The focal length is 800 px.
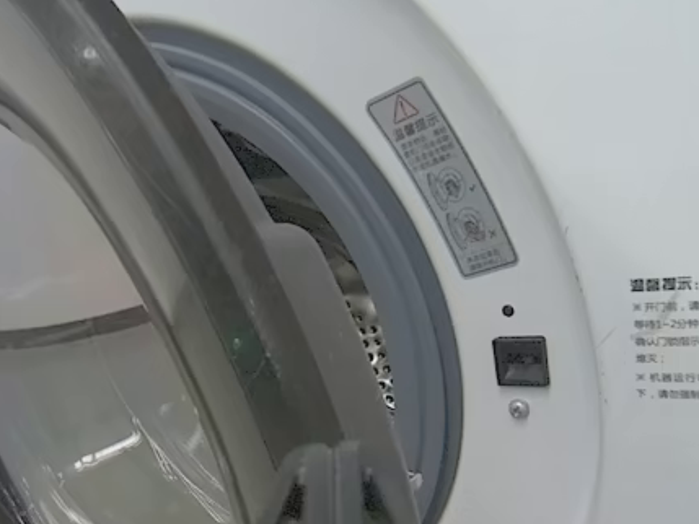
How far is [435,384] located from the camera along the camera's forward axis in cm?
35.4

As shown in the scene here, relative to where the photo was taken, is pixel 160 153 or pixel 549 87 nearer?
pixel 160 153

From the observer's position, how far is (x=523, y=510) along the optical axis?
35.2 centimetres

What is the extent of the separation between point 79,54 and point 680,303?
21.0 centimetres

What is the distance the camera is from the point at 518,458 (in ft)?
1.138

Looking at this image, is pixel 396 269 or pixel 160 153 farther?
pixel 396 269

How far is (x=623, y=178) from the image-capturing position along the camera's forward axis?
277 mm

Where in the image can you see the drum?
(370, 344)

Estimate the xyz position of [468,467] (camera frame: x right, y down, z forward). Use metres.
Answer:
(0.055, 0.095, 0.361)

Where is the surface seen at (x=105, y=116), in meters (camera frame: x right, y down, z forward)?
(-0.051, -0.030, 0.170)

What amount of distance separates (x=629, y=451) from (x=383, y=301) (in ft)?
0.383

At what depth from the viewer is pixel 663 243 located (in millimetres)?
276

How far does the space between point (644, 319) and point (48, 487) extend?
37.8 cm

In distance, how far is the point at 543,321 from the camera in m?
0.322

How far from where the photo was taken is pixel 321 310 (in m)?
0.182

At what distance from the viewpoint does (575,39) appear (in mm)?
271

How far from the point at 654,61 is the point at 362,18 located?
0.111 metres
